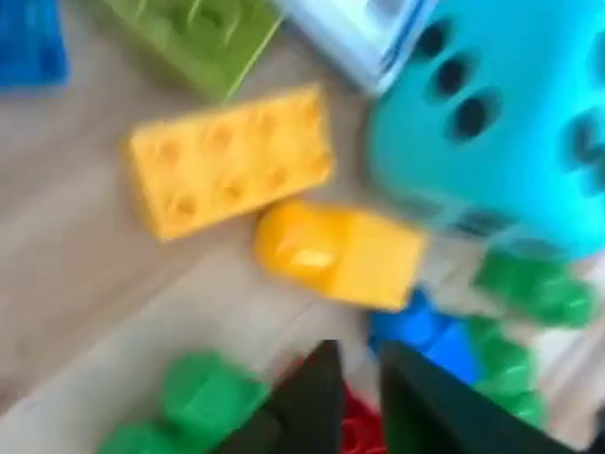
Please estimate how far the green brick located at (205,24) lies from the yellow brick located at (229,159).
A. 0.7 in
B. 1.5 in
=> B. 1.5 in
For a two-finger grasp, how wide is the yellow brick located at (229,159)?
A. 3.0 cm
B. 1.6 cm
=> A. 3.0 cm
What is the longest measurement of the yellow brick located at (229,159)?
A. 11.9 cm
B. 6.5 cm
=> B. 6.5 cm
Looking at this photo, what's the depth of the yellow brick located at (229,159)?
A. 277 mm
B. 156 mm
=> B. 156 mm
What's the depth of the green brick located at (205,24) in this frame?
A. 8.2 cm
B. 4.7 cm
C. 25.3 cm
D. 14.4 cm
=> D. 14.4 cm
